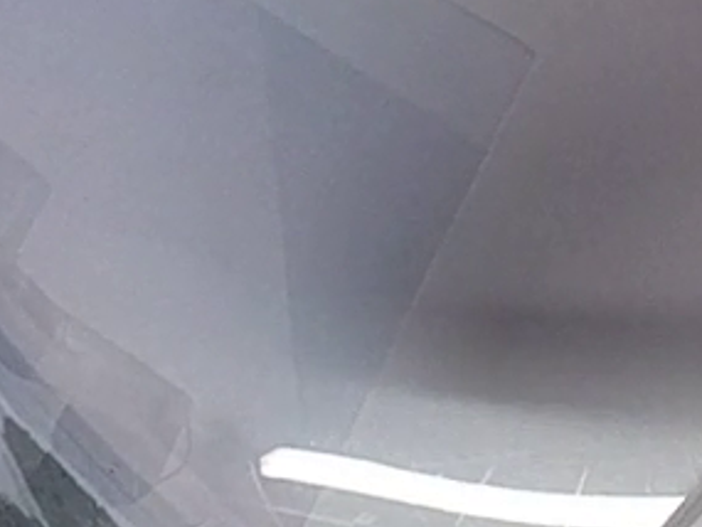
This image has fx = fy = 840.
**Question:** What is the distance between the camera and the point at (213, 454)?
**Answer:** 15.9 cm

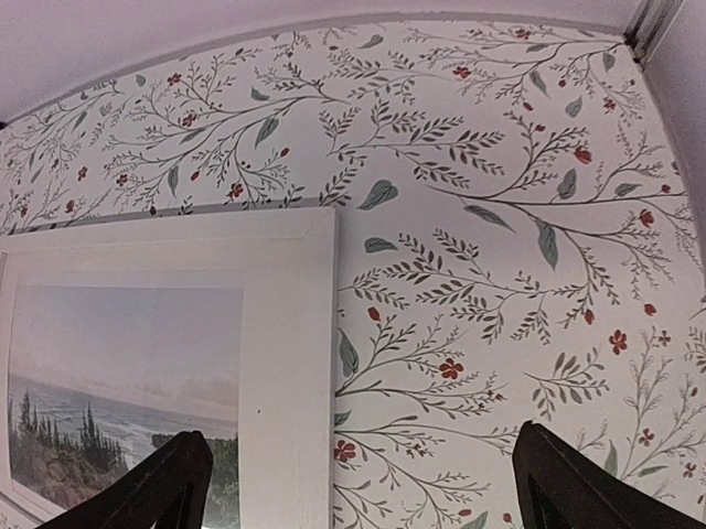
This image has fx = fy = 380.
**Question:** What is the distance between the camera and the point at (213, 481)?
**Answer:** 22.9 cm

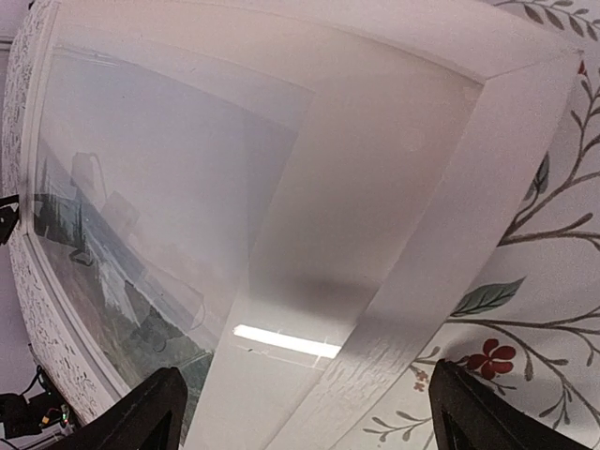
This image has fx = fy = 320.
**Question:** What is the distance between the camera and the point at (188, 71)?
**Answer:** 12.8 cm

